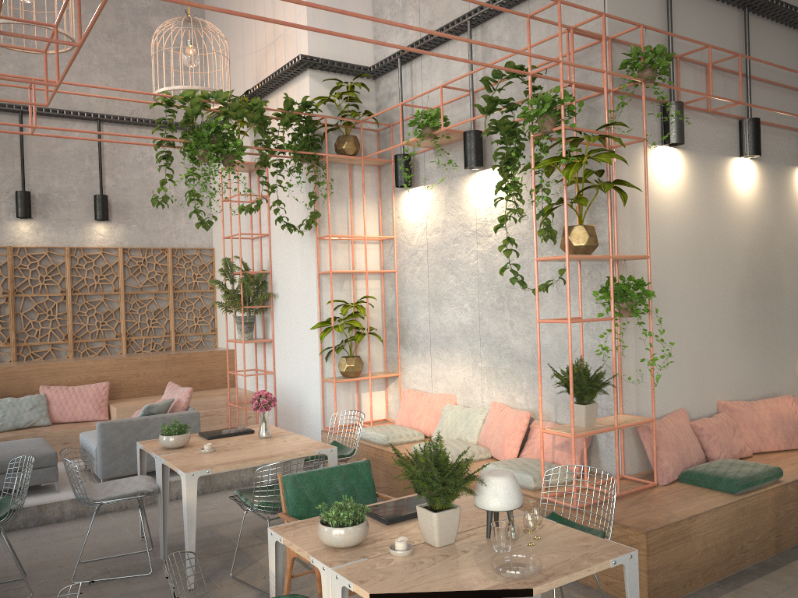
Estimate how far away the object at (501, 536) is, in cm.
318.0
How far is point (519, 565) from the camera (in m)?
2.918
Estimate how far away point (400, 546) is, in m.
3.165
